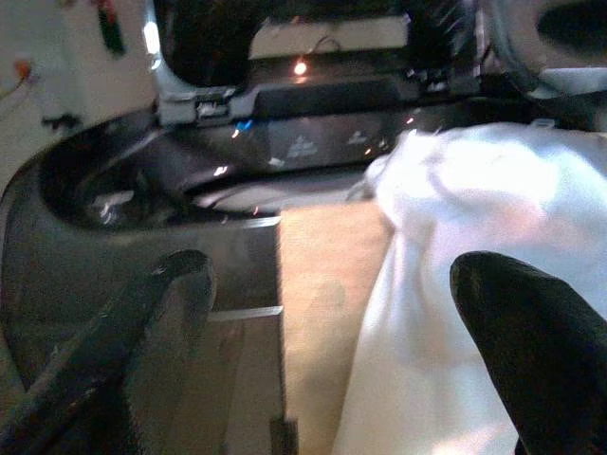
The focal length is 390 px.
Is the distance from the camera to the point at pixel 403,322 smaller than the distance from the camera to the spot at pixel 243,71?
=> yes
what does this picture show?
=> a gripper's view of a white cloth draped at a shiny black machine with its lid open.
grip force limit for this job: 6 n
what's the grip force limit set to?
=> 6 n
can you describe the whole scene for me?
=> a glossy black machine with an open lid fills most of the view, with a bunched white cloth hanging over its right side. there's a flat tan area in the middle and a dark grey panel on the left. two dark gripper fingers reach in from the bottom corners, and the picture is a bit blurry.
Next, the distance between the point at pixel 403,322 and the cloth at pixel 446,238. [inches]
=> 1.9 inches
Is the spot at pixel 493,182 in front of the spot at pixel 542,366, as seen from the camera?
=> no
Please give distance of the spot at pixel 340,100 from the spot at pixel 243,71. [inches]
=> 5.9 inches
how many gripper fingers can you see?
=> there are two gripper fingers.
